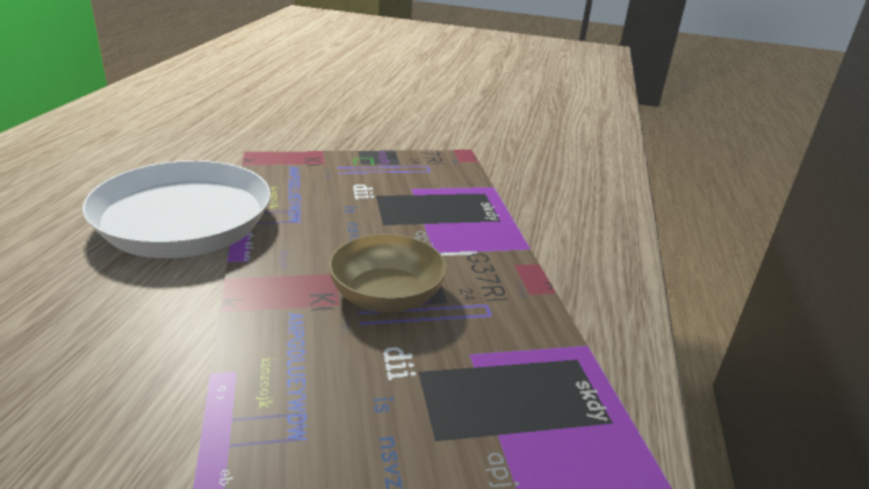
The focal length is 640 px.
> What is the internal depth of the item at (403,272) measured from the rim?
0.020 meters
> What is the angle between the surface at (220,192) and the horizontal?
0 deg
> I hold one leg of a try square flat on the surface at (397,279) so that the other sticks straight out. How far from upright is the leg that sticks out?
0 deg
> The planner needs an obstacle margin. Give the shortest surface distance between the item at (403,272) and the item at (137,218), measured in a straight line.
0.074 meters
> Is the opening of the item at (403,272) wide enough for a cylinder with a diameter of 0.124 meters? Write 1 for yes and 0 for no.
0
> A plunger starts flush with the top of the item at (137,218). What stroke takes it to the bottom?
0.014 meters
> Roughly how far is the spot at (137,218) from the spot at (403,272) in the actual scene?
0.203 meters
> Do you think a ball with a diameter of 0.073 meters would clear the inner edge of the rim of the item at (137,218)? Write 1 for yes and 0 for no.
1
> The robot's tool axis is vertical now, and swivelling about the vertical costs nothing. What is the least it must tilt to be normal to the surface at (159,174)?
63 deg
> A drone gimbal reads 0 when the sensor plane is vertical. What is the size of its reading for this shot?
31 deg
